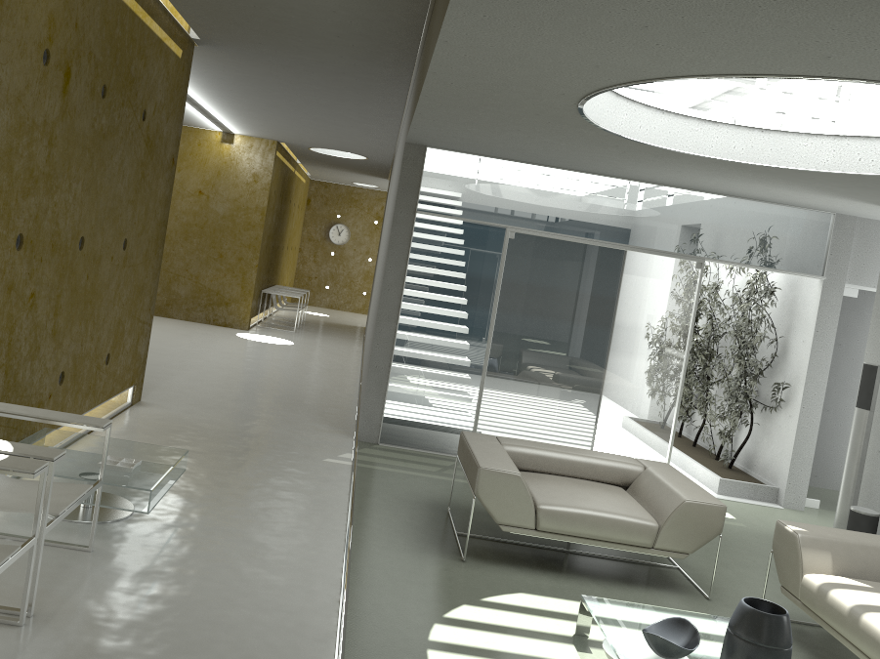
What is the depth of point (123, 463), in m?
4.793
